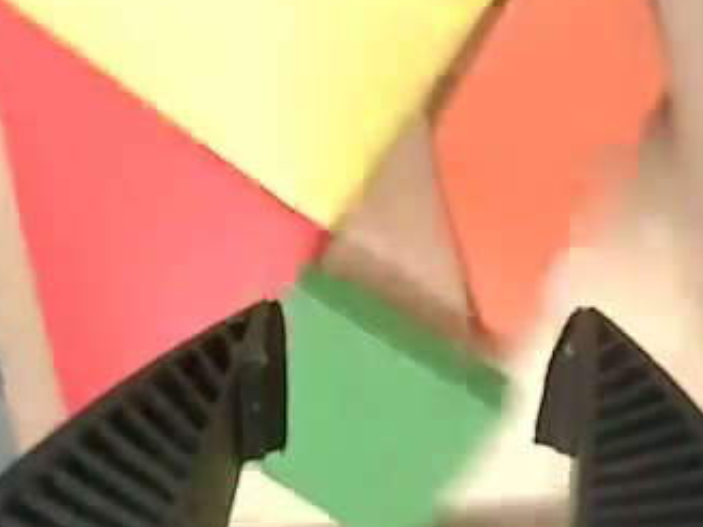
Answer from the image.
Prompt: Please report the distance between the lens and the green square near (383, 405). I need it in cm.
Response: Somewhere near 14.8 centimetres.

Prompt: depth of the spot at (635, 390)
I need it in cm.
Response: About 10.9 centimetres.

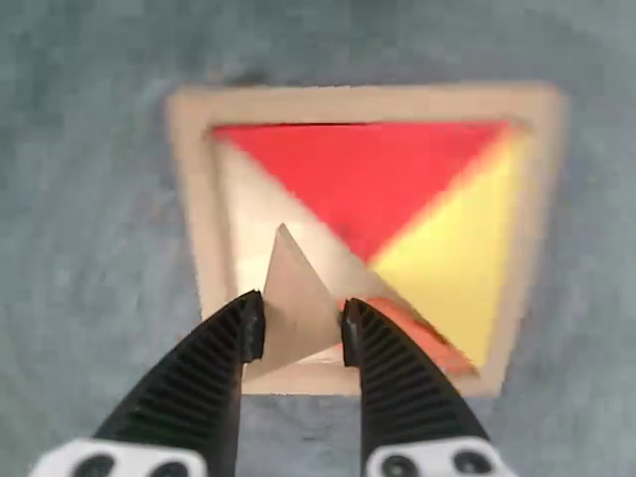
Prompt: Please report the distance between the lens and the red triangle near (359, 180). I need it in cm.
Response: Somewhere near 14.8 centimetres.

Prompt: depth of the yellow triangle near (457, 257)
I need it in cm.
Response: About 16.1 centimetres.

